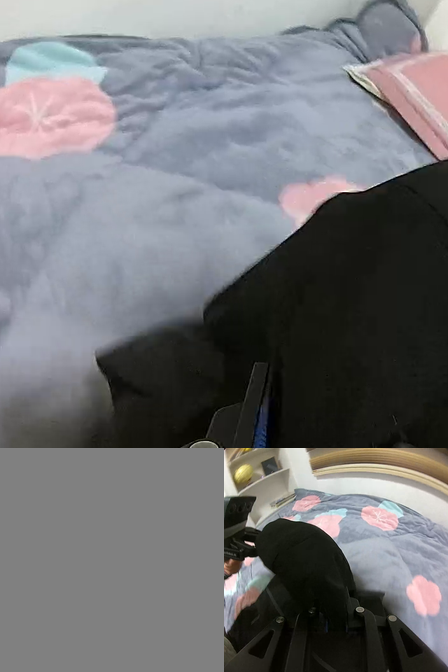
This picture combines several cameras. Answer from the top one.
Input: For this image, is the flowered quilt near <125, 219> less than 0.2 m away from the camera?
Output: No
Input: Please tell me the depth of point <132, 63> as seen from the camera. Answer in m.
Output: Approximately 0.597 m.
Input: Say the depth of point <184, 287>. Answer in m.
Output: 0.381 m or so.
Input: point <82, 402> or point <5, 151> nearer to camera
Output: point <82, 402>
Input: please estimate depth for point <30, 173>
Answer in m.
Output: Its depth is about 0.421 m.
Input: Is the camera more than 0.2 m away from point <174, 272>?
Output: Yes
